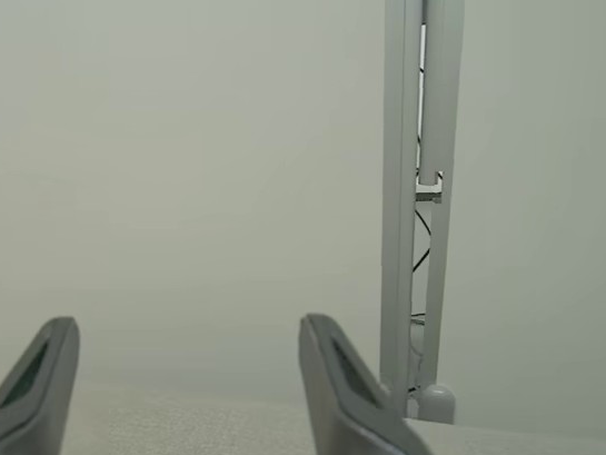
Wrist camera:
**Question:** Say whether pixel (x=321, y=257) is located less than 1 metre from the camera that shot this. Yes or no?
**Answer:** yes

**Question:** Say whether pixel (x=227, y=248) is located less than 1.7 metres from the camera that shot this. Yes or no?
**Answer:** yes

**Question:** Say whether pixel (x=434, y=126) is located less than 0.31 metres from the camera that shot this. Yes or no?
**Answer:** no

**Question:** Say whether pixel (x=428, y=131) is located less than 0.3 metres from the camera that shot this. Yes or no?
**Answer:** no

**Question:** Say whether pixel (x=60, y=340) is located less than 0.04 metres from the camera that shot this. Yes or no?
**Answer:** no

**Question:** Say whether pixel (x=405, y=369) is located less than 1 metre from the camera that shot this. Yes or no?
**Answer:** yes

